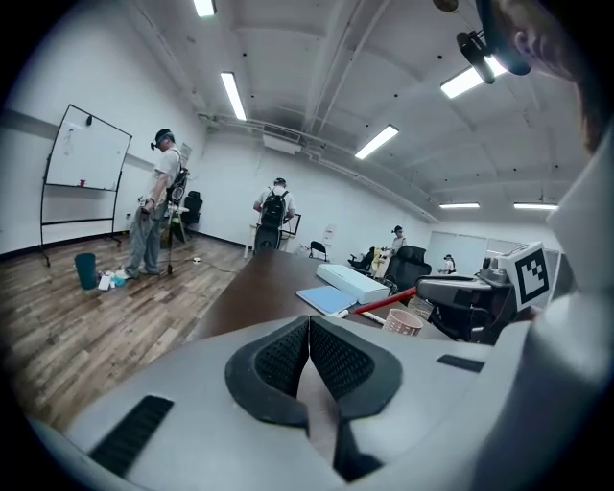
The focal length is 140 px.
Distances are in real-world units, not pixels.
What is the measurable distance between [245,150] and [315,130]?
2.009 m

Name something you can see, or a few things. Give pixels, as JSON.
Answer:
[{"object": "pen", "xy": [381, 303]}]

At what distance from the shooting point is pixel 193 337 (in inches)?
7.24

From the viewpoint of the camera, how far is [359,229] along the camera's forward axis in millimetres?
4221

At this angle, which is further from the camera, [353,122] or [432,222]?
[432,222]

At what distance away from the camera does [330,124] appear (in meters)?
2.881

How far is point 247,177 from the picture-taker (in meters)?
3.614

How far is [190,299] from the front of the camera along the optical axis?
1216 mm

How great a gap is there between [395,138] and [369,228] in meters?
2.585

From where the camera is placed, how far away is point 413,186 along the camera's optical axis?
12.357 feet

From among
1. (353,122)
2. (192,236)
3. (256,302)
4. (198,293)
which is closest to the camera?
(256,302)

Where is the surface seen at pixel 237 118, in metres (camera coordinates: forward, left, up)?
(2.694, 1.743, 3.158)

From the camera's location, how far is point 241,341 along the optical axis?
0.210 ft

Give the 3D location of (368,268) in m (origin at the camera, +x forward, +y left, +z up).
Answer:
(3.766, -1.669, -0.620)

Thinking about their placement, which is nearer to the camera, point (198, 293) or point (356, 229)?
point (198, 293)

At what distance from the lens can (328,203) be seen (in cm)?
402.0

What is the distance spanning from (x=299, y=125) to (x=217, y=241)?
149.47 inches

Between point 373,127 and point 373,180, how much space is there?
1585 millimetres
